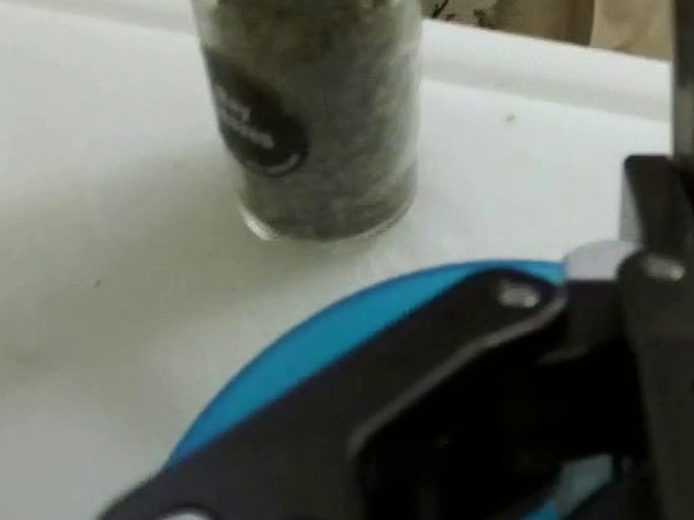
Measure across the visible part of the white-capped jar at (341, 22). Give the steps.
True size ~ 4.0 cm
Opposite edges: (201, 37), (420, 14)
Size in the image = sqrt((420 - 201)**2 + (37 - 14)**2) = 220 px
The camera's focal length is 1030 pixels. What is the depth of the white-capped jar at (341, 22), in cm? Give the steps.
Distance = focal length * true size / size in the image = 1030 * 4.0 / 220 = 18.7 cm
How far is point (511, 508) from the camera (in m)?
0.121
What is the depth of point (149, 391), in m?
0.214
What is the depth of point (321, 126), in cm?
19.6
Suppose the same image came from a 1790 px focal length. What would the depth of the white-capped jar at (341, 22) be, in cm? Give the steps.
Distance = focal length * true size / size in the image = 1790 * 4.0 / 220 = 32.5 cm
